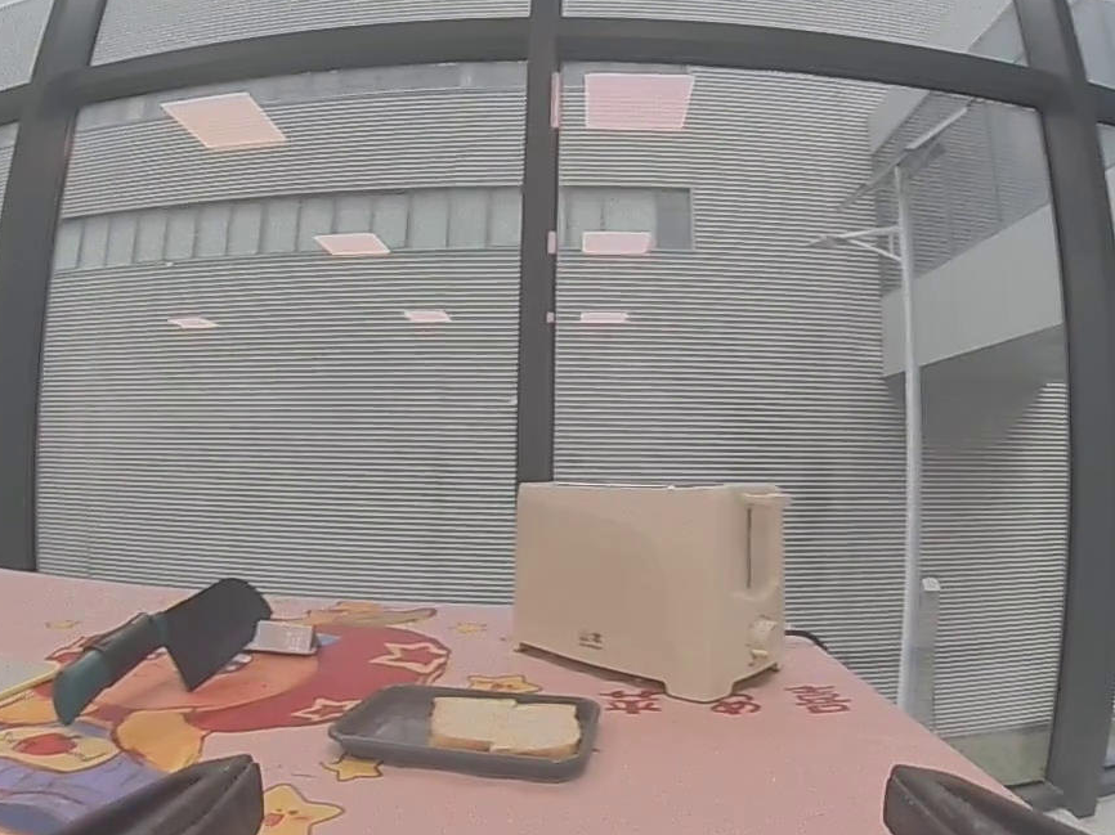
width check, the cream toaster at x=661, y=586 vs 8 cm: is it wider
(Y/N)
Y
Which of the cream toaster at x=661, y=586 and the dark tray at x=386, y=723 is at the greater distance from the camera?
Looks like the cream toaster.
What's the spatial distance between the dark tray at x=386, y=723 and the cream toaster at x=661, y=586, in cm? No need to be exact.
Roughly 22 cm in a straight line.
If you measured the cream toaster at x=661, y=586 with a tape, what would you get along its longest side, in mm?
About 239 mm.
